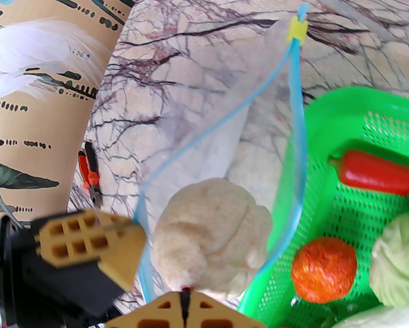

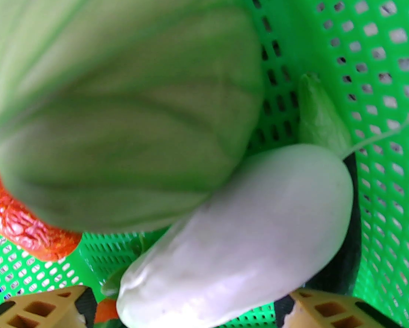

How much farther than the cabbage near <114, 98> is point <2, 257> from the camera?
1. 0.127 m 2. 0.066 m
2
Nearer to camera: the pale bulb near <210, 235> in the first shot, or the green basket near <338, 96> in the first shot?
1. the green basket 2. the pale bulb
2
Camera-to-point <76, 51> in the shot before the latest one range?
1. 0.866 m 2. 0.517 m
2
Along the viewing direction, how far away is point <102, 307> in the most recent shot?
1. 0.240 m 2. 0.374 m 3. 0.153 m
3
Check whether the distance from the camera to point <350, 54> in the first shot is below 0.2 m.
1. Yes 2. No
2
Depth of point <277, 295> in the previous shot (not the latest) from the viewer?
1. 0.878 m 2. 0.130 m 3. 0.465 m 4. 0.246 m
4
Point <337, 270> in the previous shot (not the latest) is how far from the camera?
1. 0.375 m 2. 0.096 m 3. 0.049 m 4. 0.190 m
4
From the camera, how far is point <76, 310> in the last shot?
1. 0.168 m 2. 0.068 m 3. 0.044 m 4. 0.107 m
2
